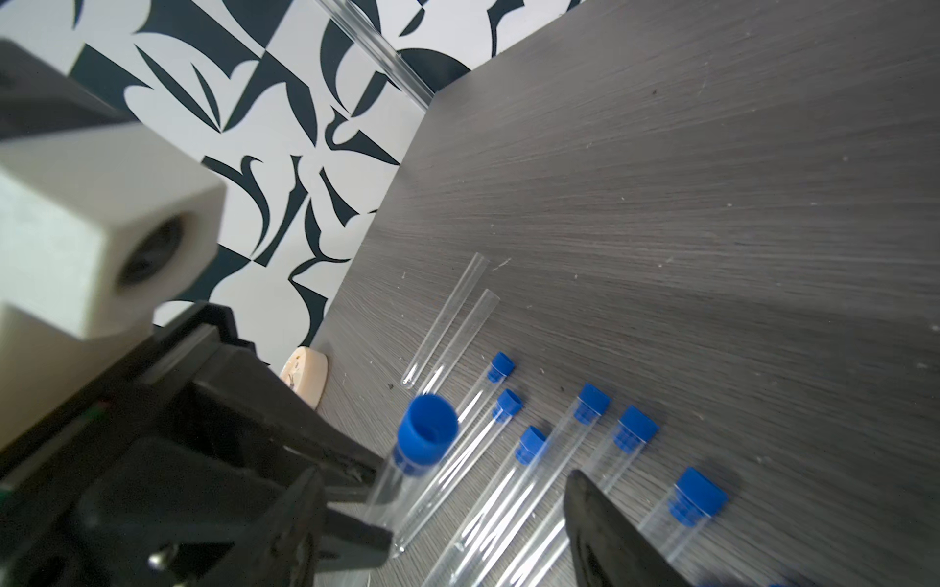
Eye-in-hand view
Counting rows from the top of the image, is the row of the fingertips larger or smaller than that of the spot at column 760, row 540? Smaller
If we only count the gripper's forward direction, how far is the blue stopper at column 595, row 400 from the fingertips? 8.7 cm
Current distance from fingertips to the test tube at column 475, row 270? 27.1 cm
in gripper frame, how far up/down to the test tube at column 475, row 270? Down 4.7 cm
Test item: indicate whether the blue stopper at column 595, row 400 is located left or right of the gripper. Right
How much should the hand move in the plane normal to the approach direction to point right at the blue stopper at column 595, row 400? Right 8.3 cm, down 5.1 cm
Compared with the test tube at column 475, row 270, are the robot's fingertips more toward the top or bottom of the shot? Bottom
